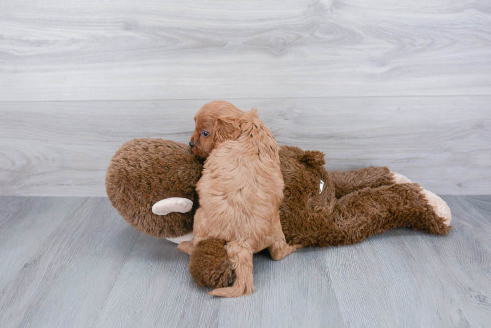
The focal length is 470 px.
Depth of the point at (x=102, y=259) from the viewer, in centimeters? 65.8
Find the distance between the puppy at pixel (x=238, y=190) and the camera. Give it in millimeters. 590
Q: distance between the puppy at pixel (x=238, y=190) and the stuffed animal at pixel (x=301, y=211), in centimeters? 12.4
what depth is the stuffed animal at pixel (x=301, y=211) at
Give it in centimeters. 66.8
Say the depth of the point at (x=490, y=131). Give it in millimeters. 781
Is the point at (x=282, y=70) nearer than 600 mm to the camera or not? No
